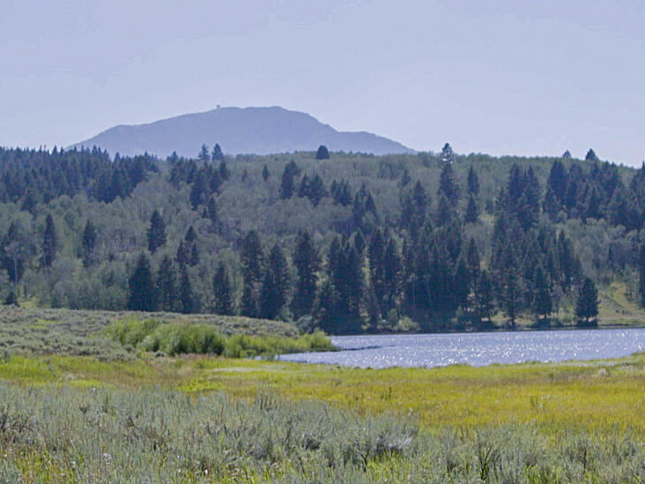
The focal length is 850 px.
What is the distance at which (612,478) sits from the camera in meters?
8.87

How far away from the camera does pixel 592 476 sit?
353 inches

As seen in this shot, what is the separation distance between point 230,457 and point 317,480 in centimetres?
208

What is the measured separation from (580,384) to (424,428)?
56.2 feet

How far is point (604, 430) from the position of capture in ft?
52.0

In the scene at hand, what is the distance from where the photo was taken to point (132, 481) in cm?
724

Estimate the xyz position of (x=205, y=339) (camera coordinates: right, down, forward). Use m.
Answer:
(-9.04, 7.80, 66.40)

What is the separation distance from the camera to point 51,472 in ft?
30.4

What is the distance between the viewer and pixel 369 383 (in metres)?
36.3

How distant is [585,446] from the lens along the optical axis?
11.8 meters

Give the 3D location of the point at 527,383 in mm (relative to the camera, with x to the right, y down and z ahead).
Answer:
(8183, 5695, 33160)

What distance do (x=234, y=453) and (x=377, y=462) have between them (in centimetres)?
177

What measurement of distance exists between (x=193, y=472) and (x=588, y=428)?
9.63 meters

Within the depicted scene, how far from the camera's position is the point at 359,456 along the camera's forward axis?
10811 millimetres

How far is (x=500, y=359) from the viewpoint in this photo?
64.7 meters

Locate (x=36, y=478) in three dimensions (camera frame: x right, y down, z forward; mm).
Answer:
(-2881, 2405, 8532)

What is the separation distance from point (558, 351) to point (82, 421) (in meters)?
66.1
